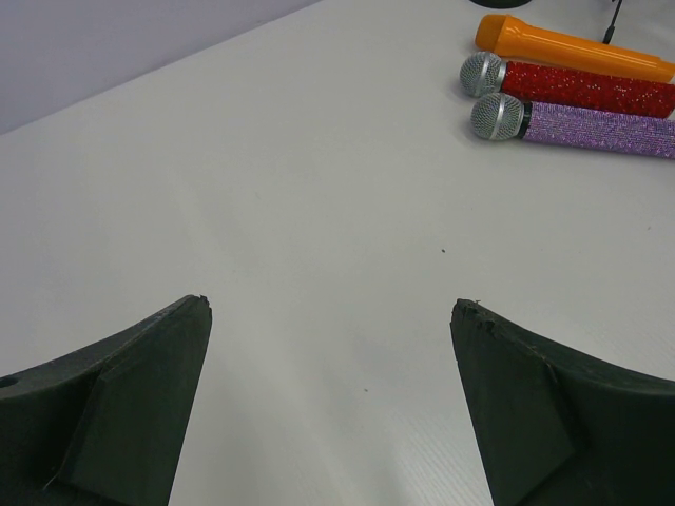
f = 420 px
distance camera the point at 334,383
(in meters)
0.352 meters
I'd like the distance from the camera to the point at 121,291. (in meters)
0.410 meters
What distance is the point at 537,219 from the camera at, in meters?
0.419 meters
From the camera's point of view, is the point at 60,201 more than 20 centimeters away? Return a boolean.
true
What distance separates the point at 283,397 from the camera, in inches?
13.7 inches
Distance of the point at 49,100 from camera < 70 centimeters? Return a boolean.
true
